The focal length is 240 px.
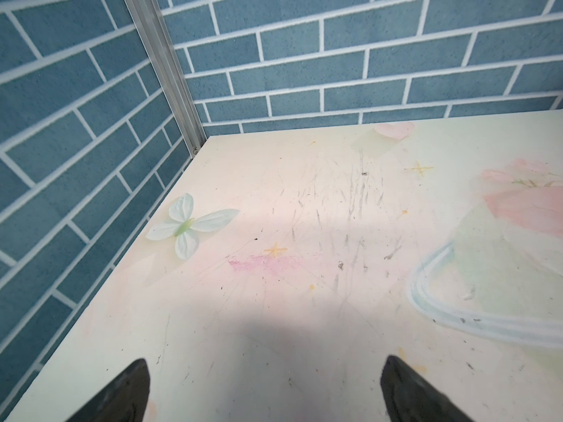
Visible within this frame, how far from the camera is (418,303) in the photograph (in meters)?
0.191

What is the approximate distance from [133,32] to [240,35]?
156mm

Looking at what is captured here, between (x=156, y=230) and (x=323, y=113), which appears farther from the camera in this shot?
(x=323, y=113)

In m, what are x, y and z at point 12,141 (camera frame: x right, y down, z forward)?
(-0.267, -0.065, 0.220)

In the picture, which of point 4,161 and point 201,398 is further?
point 4,161

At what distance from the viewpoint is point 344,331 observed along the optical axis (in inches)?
7.16

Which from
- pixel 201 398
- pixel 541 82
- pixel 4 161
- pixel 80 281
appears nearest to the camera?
pixel 201 398

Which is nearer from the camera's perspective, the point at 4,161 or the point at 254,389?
the point at 254,389

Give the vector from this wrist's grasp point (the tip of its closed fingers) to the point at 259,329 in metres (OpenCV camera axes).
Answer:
(-0.012, 0.036, 0.099)

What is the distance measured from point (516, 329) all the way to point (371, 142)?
0.860ft

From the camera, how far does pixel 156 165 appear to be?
39.6cm

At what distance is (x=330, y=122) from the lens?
0.434 m

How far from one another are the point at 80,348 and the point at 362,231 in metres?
0.290

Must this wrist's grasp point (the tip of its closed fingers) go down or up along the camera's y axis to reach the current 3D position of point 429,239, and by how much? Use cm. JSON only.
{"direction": "up", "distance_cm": 3.0}

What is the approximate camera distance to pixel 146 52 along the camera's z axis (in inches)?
14.48

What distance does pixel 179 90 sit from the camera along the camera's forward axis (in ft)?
1.354

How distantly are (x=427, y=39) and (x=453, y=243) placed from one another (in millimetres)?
273

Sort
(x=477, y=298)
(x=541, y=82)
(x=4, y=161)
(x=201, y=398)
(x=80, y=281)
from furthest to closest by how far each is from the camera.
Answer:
(x=541, y=82), (x=80, y=281), (x=4, y=161), (x=477, y=298), (x=201, y=398)

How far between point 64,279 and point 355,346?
32.8cm

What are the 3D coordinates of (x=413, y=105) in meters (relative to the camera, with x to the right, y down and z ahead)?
(0.204, -0.153, 0.395)

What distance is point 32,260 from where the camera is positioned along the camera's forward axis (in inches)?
9.19

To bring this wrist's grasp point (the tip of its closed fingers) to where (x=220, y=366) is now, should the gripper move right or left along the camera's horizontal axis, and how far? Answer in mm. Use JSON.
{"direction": "left", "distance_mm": 41}

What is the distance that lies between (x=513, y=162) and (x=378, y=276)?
0.731ft

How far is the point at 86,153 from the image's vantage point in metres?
0.290

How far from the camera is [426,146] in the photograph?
1.119 feet

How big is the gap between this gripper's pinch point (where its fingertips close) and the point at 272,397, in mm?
92

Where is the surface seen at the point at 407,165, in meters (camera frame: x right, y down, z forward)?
(0.158, -0.053, 0.316)
